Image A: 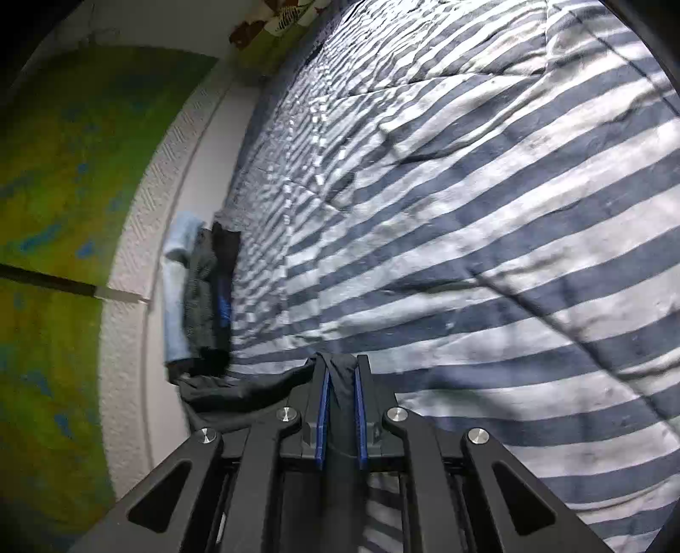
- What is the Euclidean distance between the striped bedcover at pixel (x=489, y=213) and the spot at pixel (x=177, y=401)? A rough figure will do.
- 95 cm
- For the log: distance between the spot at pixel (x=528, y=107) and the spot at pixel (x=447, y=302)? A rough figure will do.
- 9 cm
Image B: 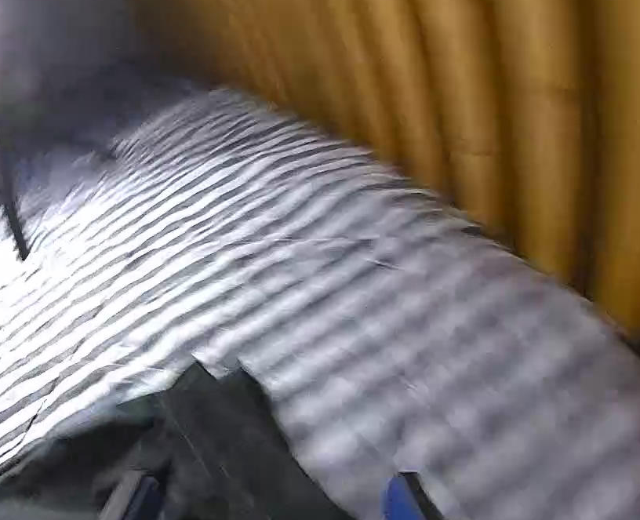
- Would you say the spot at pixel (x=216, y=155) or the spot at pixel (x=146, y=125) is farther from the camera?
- the spot at pixel (x=146, y=125)
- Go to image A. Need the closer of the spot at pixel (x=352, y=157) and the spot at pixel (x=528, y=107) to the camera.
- the spot at pixel (x=528, y=107)
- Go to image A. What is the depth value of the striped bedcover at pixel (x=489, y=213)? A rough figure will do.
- 8 cm
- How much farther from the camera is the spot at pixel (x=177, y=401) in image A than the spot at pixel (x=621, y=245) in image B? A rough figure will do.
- 52 cm
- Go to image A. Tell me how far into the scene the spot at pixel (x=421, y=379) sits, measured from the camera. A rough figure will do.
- 10 cm
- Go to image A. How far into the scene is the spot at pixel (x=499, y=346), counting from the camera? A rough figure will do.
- 8 cm
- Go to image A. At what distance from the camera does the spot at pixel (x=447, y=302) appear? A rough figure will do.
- 10 cm
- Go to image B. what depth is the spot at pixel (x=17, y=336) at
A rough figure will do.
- 32 cm
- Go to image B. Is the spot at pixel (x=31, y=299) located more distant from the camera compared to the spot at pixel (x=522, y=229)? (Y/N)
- Y
